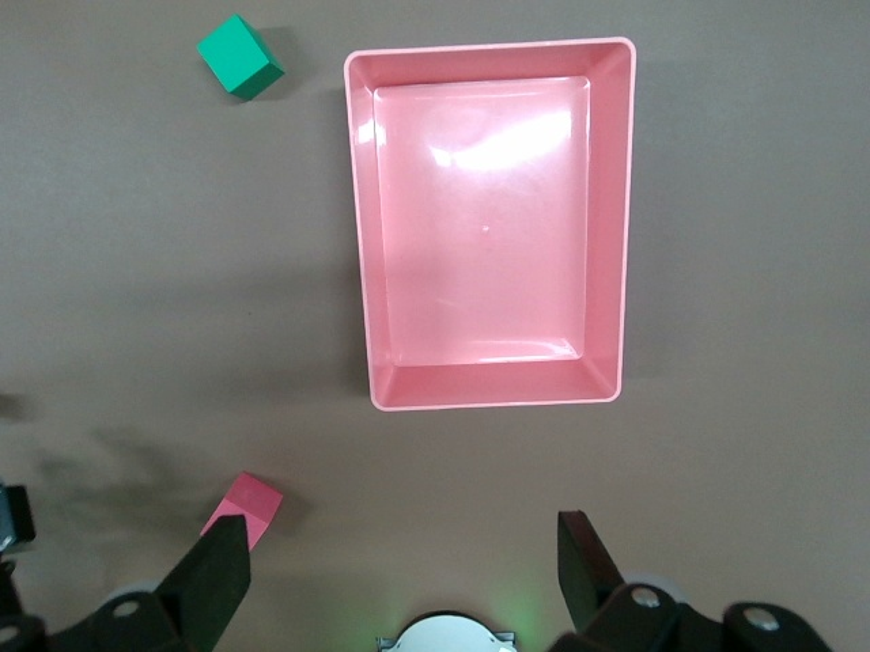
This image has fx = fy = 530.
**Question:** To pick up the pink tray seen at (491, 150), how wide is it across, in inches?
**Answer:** 10 in.

